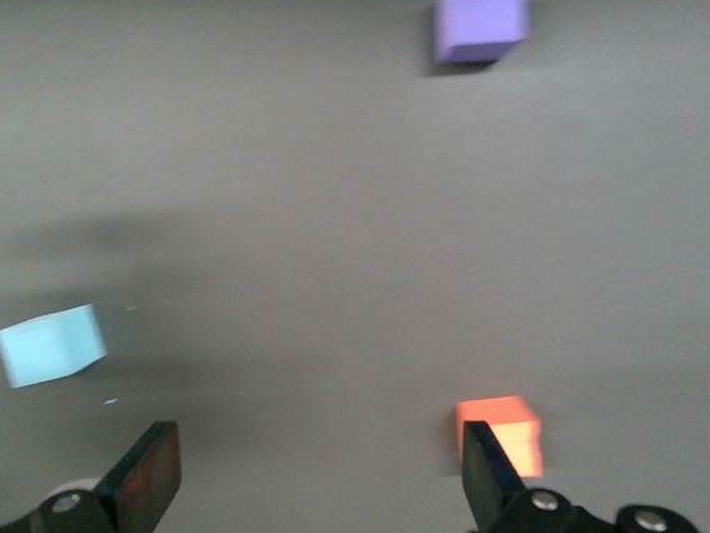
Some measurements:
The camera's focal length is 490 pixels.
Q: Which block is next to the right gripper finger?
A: The orange block
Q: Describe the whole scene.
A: A smooth grey surface fills the view, with a purple block at the top, a light blue block at the left and an orange block at the lower right. Two black gripper fingers reach in from the bottom edge, and soft shadows fall across the left side.
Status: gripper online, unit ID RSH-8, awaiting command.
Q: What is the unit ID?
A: RSH-8
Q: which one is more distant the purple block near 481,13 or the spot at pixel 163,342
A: The more distant is the spot at pixel 163,342.
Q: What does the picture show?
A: A robot gripper's two dark fingers are above a plain grey surface with a few coloured blocks on it.
